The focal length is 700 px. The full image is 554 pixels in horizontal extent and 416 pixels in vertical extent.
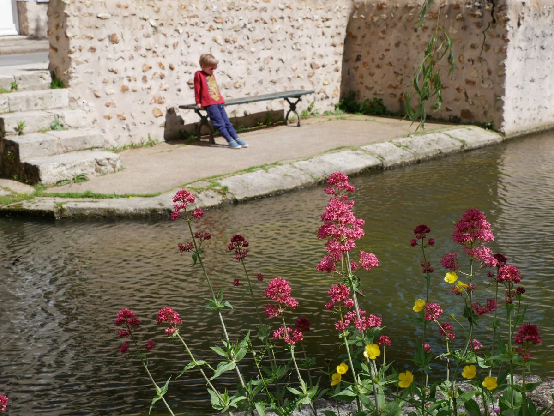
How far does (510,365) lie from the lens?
223cm

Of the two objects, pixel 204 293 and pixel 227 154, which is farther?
pixel 227 154

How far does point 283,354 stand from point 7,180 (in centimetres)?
495

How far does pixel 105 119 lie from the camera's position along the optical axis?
9.05 metres

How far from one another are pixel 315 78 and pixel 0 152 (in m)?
5.59

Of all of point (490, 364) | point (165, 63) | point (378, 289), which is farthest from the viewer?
point (165, 63)

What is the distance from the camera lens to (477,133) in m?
10.2

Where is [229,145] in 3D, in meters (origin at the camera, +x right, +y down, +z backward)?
(-0.63, -0.84, -9.37)

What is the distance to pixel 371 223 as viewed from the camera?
20.7ft

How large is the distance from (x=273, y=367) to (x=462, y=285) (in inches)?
29.7

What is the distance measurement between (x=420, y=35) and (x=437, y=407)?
9755 millimetres

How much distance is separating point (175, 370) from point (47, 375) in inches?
26.4

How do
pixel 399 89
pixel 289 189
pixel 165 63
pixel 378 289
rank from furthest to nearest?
pixel 399 89 > pixel 165 63 > pixel 289 189 > pixel 378 289

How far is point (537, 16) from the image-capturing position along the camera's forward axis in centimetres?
1067

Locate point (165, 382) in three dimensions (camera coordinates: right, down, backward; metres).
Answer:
(-0.58, 0.90, -3.61)

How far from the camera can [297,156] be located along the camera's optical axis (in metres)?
8.54

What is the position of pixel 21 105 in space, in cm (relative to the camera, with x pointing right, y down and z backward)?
(-305, -122, -835)

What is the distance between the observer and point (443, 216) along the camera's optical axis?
639 centimetres

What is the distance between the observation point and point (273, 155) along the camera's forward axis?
8664mm

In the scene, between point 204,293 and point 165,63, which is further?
point 165,63

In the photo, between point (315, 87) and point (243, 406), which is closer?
point (243, 406)

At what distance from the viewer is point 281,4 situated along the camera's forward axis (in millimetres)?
10961

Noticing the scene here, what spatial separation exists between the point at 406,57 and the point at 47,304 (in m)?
8.42
